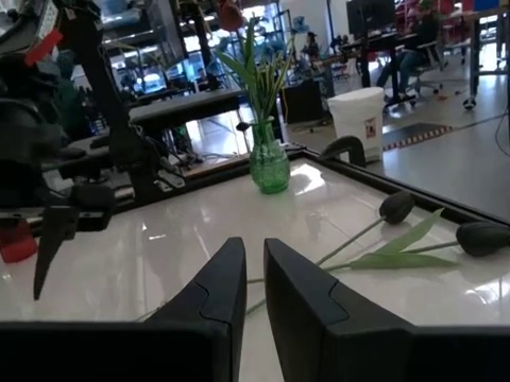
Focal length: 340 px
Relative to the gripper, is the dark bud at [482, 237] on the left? no
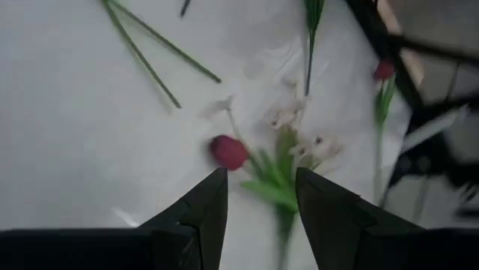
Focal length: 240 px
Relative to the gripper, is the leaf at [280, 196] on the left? no
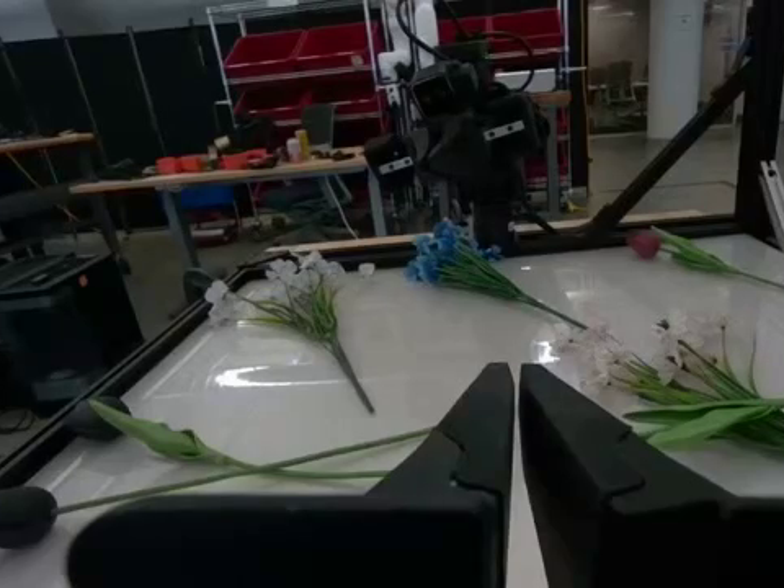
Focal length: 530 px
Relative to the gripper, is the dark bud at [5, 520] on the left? yes
